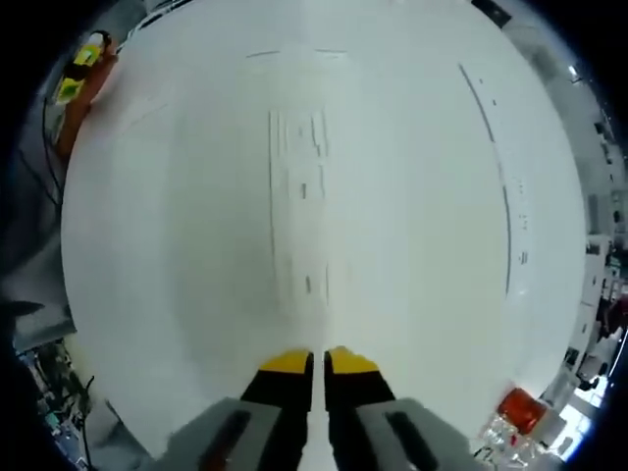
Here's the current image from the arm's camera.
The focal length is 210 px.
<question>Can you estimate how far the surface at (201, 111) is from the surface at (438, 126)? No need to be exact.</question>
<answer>199 mm</answer>
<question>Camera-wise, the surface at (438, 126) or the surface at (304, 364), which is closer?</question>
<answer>the surface at (304, 364)</answer>
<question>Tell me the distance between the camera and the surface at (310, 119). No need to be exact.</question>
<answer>127 mm</answer>
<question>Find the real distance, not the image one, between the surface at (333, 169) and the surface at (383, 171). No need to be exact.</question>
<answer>36 mm</answer>
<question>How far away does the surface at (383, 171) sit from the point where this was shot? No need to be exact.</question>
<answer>132 mm</answer>
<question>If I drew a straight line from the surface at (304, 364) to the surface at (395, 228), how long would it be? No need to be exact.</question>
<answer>103 mm</answer>
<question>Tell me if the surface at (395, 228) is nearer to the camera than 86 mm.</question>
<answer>no</answer>
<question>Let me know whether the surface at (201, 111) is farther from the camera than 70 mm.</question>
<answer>yes</answer>
